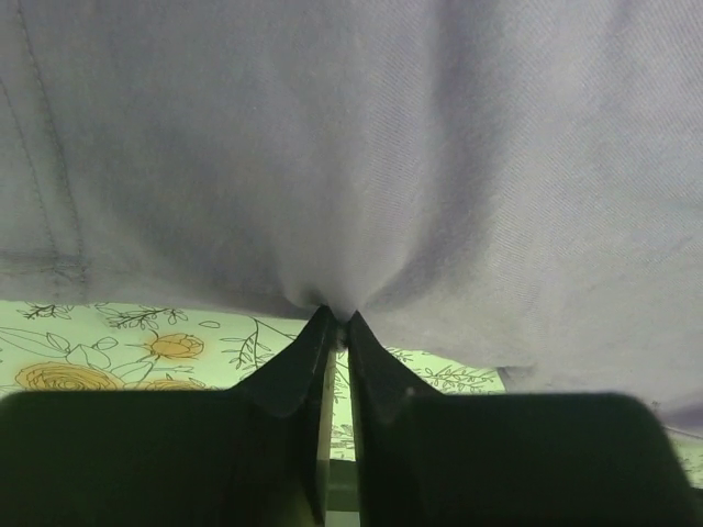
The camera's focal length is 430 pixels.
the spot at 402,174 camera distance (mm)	109
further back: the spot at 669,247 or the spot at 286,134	spot at 669,247
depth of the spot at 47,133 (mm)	94
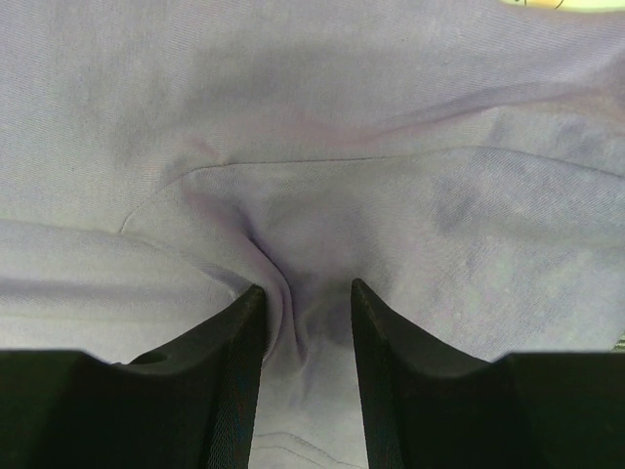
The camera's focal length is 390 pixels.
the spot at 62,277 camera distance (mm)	155
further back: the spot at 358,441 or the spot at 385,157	spot at 358,441
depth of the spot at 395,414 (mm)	67
